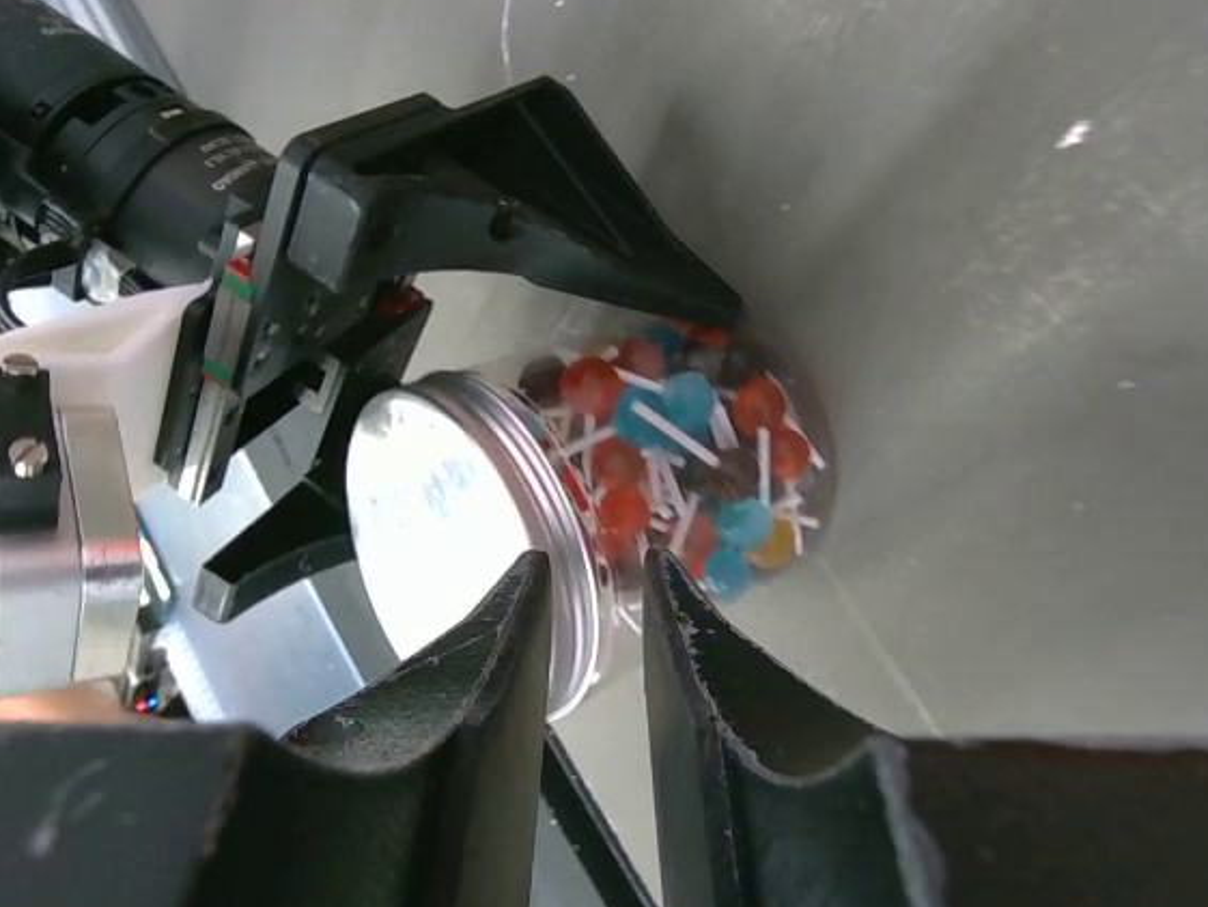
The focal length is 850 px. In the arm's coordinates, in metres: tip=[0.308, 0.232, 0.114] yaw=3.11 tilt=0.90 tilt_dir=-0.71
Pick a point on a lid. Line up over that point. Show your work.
Lid: pixel (453, 490)
Where the gripper would land: (873, 437)
Error right in the image ~ -0.050 m
Error up in the image ~ -0.002 m
Image right, in the arm's axes = (cos(yaw), sin(yaw)) = (cos(3.11), sin(3.11)) = (-1.000, 0.032)
Image up, in the arm's axes = (-sin(yaw), cos(yaw)) = (-0.032, -1.000)
Move = error right * image right + error up * image up = -0.050 * (-1.000, 0.032) + (-0.002) * (-0.032, -1.000) = (0.050, 0.000) m
Goal = tip + move = (0.308, 0.232) + (0.050, 0.000) = (0.358, 0.232) m
Distance to move = sqrt(0.050**2 + 0.000**2) = 0.050 m
Lined up before the move (within 0.02 m)? 0.050 >= 0.02, so no
